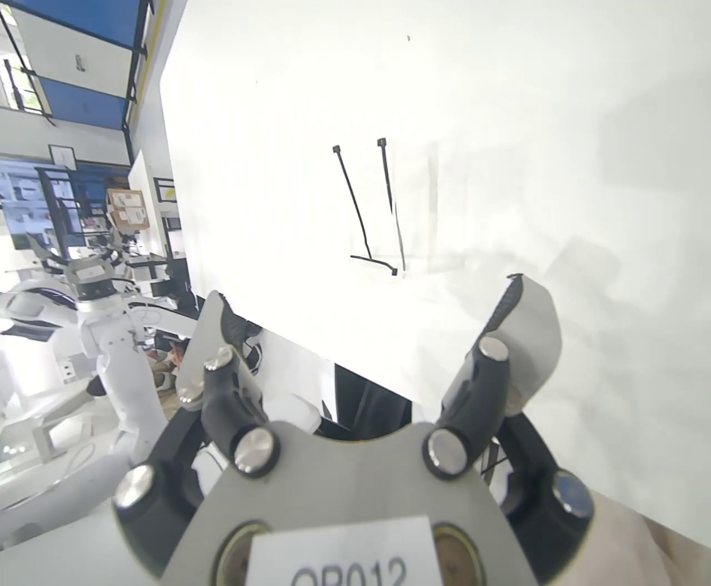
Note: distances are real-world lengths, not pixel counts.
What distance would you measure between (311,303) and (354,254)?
10.2cm

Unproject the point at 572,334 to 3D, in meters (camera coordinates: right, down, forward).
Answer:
(0.121, 0.031, 0.142)

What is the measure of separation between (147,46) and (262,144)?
3842 millimetres

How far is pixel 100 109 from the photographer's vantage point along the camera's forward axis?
3.582 meters

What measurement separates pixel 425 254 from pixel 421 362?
9.3cm

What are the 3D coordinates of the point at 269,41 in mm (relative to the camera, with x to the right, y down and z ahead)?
(-106, -281, 291)

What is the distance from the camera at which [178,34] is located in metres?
0.488

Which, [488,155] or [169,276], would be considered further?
[169,276]

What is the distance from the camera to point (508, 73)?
0.144 m

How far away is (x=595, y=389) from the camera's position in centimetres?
13.8

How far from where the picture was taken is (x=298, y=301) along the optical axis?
1.122 ft

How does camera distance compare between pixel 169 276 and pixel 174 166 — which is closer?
pixel 174 166

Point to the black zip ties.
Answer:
(355, 206)

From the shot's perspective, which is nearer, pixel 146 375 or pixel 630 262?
pixel 630 262

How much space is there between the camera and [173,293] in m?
2.731

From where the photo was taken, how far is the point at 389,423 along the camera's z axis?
0.774 m

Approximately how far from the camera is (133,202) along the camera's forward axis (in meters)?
1.501

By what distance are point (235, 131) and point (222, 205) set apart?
144 millimetres
